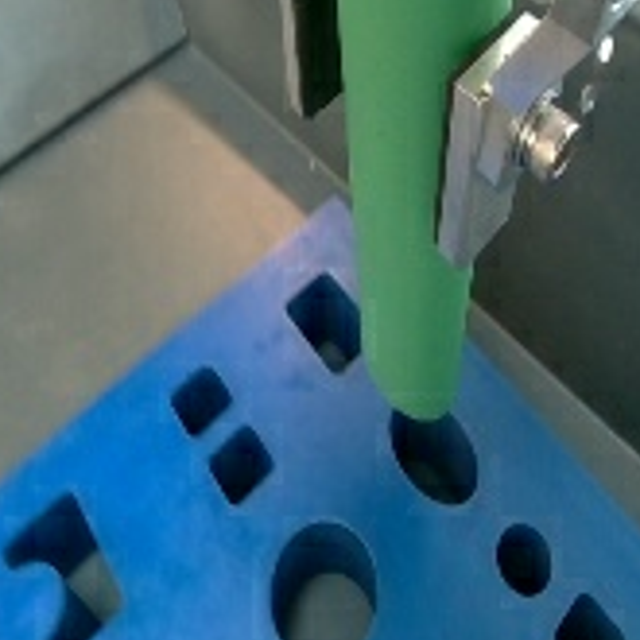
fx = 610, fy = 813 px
Query: Depth estimate for the spot at pixel (x=544, y=494), please. Give it in m. Just the number.
Result: 0.260
Query: What is the distance between the camera and the spot at pixel (x=541, y=257) (m)? Just the number.
Result: 0.323
Query: How far from the camera would you say the spot at pixel (x=238, y=599) is (m)? Just the number.
Result: 0.251
Query: Along the viewing direction, how far away is the spot at pixel (x=459, y=595) (m)? Just the number.
Result: 0.245
Query: distance from camera to the spot at pixel (x=195, y=172) (m)? Just the number.
Result: 0.426
Query: Please tell me the depth of the spot at pixel (x=269, y=622) as seen from the camera. Give it in m. Just the number.
Result: 0.246
